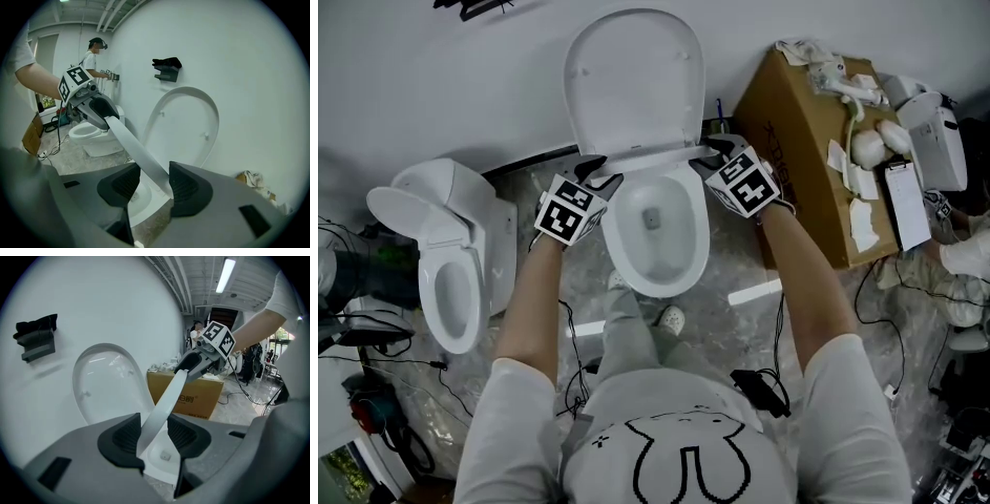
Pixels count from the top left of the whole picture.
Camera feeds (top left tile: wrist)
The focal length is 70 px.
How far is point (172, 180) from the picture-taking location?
0.082 meters

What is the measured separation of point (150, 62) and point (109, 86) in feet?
4.040

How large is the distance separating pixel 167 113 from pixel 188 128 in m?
0.141

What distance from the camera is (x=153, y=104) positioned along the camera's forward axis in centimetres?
70.0

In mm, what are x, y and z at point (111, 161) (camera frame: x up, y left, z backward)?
(-484, 589, -859)

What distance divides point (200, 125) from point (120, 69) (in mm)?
1504

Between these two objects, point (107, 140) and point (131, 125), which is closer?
point (107, 140)

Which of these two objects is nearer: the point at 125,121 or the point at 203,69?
the point at 203,69

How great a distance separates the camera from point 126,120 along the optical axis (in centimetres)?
117.0

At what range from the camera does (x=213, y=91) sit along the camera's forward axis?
34.4cm

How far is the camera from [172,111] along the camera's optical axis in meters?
0.382

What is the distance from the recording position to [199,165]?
0.883ft

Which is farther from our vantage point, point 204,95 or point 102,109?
point 204,95

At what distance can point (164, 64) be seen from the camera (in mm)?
404

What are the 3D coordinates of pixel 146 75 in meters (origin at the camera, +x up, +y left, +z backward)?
(0.520, 0.093, -0.678)

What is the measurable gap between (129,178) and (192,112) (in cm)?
33.9

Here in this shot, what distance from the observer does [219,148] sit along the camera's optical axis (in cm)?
38.0
